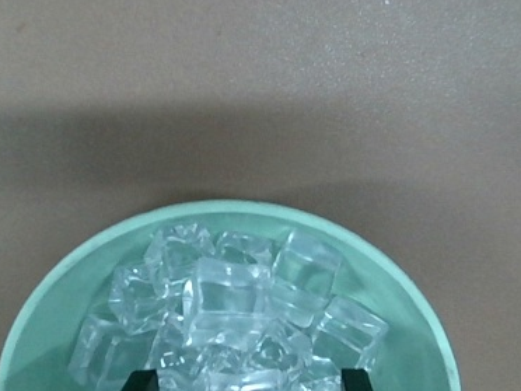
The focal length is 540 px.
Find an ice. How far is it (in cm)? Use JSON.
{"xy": [348, 335], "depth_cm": 18.1}
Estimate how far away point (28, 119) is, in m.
0.191
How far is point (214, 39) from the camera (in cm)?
18.7
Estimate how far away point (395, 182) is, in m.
0.198
